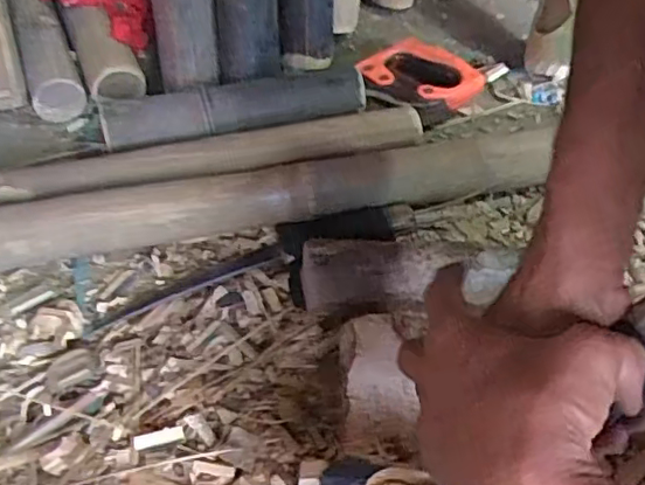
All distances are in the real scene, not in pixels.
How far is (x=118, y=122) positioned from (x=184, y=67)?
106mm

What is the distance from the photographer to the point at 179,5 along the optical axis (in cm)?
68.6

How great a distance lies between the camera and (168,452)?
48.6cm

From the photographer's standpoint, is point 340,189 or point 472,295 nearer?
point 472,295

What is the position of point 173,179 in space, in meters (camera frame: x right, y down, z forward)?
(-0.134, -0.056, 0.609)

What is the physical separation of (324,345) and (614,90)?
1.029ft

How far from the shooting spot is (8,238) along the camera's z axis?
0.554 meters

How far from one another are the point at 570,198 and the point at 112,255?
0.422m

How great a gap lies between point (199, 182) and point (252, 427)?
0.731ft

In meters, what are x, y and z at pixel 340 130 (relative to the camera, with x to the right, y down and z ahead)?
(0.018, -0.108, 0.665)

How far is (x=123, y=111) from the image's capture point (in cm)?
64.8

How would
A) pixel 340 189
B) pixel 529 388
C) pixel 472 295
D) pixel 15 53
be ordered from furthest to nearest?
1. pixel 15 53
2. pixel 340 189
3. pixel 472 295
4. pixel 529 388

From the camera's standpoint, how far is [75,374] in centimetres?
51.7

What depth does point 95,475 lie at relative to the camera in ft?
1.548

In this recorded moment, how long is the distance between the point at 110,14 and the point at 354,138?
311mm

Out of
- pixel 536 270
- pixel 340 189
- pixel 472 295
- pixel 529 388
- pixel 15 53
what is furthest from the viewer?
pixel 15 53

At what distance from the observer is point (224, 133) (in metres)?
0.647

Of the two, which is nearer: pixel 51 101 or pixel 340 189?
pixel 340 189

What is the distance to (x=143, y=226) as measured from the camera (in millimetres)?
584

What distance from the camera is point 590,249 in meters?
0.314

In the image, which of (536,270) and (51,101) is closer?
(536,270)

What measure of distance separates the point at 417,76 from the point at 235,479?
489 mm

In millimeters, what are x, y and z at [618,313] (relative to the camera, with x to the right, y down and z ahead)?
(147, 36, 330)
